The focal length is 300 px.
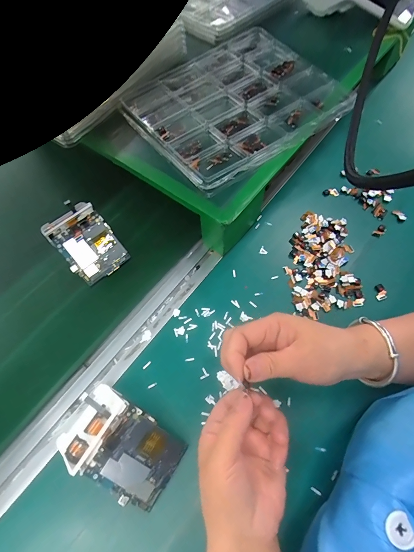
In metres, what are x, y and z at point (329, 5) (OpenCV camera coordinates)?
(0.228, -0.502, 0.563)

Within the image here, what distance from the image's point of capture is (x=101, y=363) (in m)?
0.38

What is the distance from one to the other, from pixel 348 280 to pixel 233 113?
0.951 ft

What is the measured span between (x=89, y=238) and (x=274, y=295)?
0.27 metres

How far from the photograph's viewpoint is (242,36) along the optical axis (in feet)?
1.75

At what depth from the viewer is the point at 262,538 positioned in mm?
227

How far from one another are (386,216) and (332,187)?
94mm

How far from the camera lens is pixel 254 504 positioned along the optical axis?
0.23 meters

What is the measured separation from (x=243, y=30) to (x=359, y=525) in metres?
0.69

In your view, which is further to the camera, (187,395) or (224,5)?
(224,5)

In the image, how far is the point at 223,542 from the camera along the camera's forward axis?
0.739 ft

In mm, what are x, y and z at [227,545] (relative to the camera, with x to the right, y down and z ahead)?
(15, 199, 224)

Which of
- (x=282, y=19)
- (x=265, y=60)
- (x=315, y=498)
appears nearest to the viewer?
(x=315, y=498)

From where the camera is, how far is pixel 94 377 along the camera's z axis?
1.238 feet

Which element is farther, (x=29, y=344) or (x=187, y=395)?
(x=29, y=344)

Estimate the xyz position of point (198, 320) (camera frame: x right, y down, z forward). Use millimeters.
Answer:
(-11, 59, 399)

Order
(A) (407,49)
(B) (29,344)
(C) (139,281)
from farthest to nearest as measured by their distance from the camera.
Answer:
(A) (407,49) → (C) (139,281) → (B) (29,344)

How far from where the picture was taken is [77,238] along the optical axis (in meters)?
0.41

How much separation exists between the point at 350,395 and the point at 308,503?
0.12 metres

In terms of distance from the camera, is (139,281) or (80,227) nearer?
(80,227)

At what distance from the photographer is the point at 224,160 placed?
1.316ft

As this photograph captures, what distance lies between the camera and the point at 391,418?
0.793 feet

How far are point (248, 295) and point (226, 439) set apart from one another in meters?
0.20
